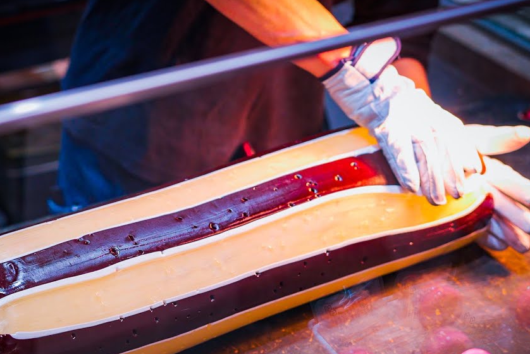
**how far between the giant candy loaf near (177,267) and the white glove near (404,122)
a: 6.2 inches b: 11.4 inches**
b

